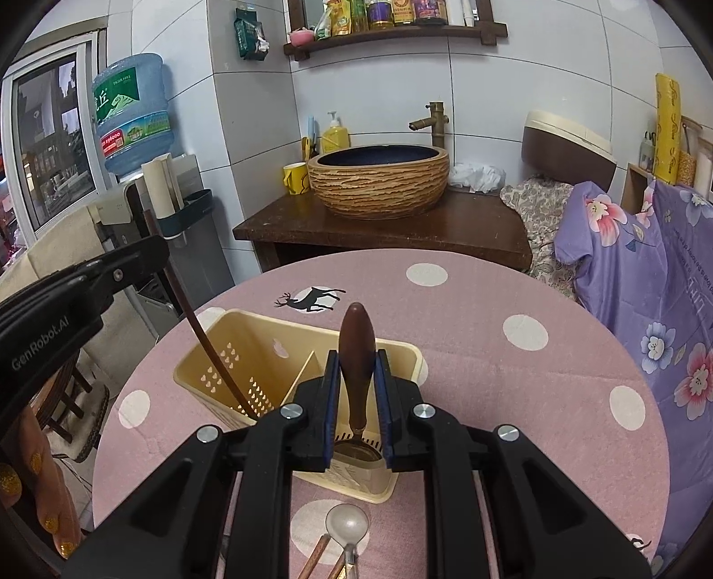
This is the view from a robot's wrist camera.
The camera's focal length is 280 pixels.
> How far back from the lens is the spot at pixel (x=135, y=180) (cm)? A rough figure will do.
53 cm
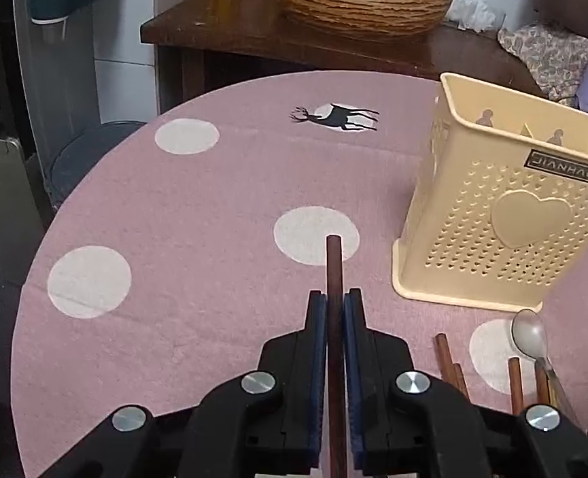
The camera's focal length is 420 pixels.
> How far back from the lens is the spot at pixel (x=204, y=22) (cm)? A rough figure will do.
70 cm
